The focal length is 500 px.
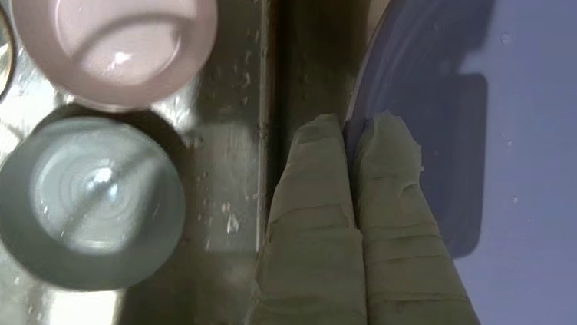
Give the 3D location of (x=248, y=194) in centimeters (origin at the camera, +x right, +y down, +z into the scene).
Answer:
(-3.2, 2.5, 39.0)

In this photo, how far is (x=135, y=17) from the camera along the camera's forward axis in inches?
13.20

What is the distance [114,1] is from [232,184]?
154 millimetres

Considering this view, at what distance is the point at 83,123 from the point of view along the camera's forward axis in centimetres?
35.6

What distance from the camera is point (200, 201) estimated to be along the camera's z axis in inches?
15.11

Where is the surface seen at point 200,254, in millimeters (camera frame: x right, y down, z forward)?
(-69, 73, 391)

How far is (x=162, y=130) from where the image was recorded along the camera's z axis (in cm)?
36.9

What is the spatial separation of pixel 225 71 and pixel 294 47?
0.054m

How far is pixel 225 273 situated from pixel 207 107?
13.3 centimetres

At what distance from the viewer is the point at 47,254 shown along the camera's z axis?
364mm

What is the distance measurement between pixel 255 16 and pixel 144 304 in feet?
0.778

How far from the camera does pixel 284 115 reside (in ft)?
1.248

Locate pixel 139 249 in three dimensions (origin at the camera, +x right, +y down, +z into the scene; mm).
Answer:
(-111, 65, 370)

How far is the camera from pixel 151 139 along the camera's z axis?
1.203 ft

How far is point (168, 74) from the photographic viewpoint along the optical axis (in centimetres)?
33.7

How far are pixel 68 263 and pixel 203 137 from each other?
135 mm

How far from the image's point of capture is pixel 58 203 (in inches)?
14.31

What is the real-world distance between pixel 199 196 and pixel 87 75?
0.386 ft
